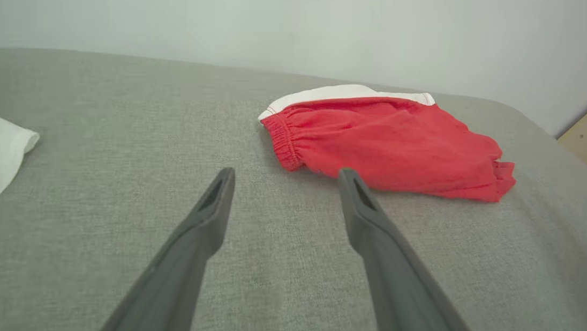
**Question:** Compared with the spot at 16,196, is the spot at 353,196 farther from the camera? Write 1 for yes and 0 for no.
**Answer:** 0

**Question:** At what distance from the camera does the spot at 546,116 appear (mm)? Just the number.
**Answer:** 942

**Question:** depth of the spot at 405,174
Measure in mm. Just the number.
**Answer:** 236

